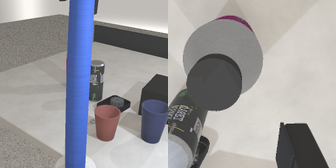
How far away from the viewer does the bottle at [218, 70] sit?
118 millimeters
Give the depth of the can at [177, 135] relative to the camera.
204 millimeters
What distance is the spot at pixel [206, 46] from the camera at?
143 millimeters
